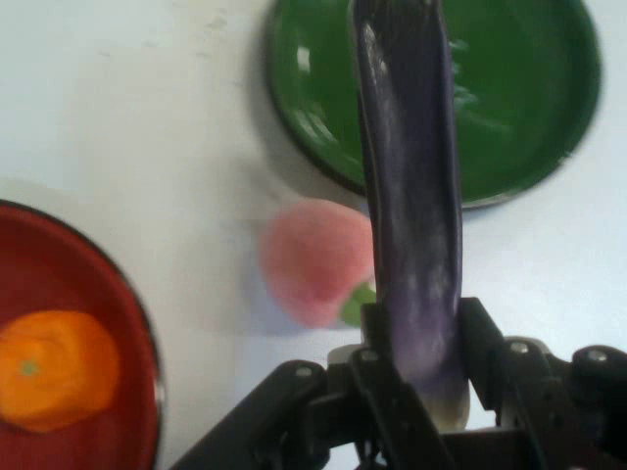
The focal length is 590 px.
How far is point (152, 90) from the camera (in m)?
0.398
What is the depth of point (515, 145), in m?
0.402
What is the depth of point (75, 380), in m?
0.297
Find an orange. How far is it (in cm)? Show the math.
Position in the image: (54, 369)
Opposite edges: (60, 310), (60, 428)
Apparent size = 428 - 310 = 118 px
Physical size ≈ 6.3 cm
Depth = focal length × physical size / apparent size = 590 × 6.3 / 118 = 31.5 cm
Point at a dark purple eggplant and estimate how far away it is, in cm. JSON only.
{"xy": [412, 195], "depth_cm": 17.5}
